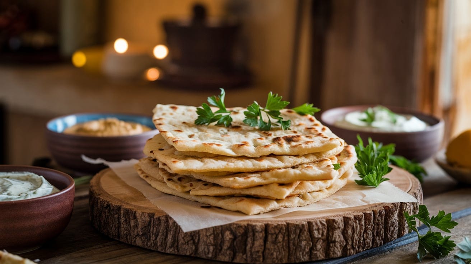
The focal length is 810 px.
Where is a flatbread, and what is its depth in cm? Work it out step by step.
Pixel: (250, 202)
Edges: (139, 173), (344, 185)
Size in the image = √((344 − 139)² + (185 − 173)²) = 205 px
Actual size ≈ 16.8 cm
Depth = focal length × actual size ÷ size in the image = 810 × 16.8 ÷ 205 = 66.4 cm
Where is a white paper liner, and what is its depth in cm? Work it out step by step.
Pixel: (223, 216)
Edges: (82, 158), (416, 200)
Size in the image = √((416 − 82)² + (200 − 158)²) = 337 px
Actual size ≈ 28.2 cm
Depth = focal length × actual size ÷ size in the image = 810 × 28.2 ÷ 337 = 67.8 cm
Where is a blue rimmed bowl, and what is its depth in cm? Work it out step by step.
Pixel: (94, 144)
Edges: (47, 145), (158, 132)
Size in the image = √((158 − 47)² + (145 − 132)²) = 112 px
Actual size ≈ 11.6 cm
Depth = focal length × actual size ÷ size in the image = 810 × 11.6 ÷ 112 = 83.9 cm
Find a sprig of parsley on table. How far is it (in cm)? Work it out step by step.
Pixel: (430, 236)
Edges: (419, 205), (443, 256)
Size in the image = √((443 − 419)² + (256 − 205)²) = 56 px
Actual size ≈ 4.7 cm
Depth = focal length × actual size ÷ size in the image = 810 × 4.7 ÷ 56 = 68.0 cm
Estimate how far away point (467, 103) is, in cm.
122.5
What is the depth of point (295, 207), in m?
0.665
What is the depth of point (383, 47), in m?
1.220
